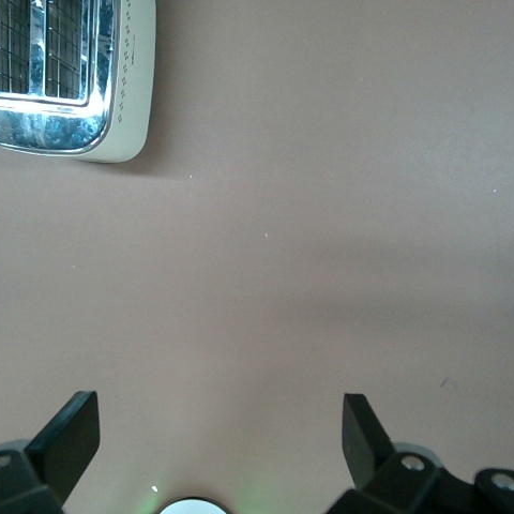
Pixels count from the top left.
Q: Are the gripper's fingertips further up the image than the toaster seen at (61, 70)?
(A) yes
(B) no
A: (B)
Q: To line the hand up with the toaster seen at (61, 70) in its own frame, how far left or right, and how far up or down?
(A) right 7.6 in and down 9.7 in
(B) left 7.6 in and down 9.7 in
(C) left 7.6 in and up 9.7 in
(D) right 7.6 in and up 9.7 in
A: (C)
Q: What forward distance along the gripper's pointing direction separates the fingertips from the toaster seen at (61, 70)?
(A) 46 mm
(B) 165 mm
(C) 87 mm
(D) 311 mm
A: (D)
